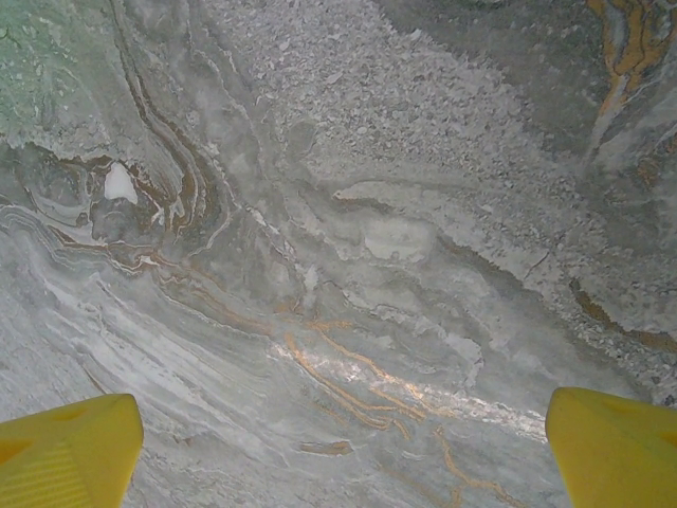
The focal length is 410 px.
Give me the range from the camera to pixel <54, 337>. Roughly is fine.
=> Along the camera's viewing axis, pixel <54, 337> is 9 inches out.
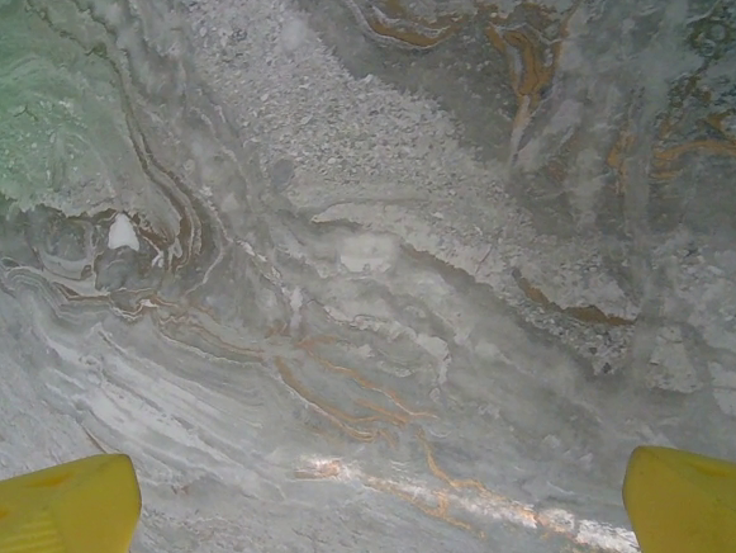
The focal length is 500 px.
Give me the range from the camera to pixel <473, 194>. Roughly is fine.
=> Along the camera's viewing axis, pixel <473, 194> is 7 inches out.
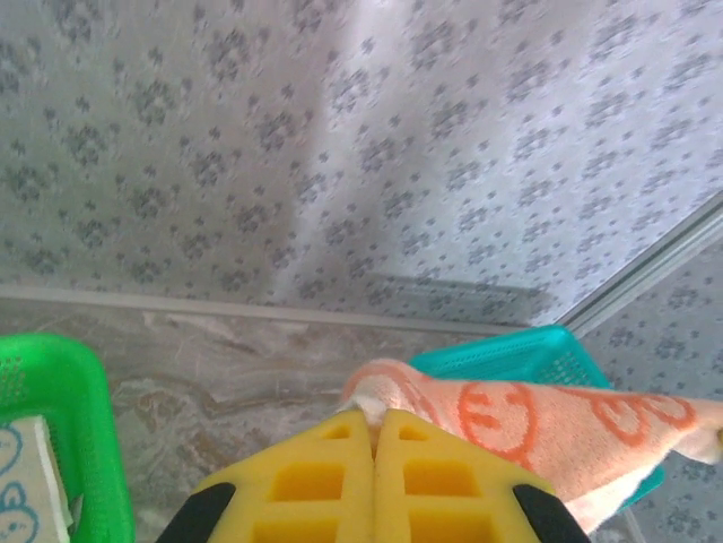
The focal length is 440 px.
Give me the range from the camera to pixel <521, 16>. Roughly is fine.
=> Along the camera's viewing axis, pixel <521, 16> is 16 inches out.
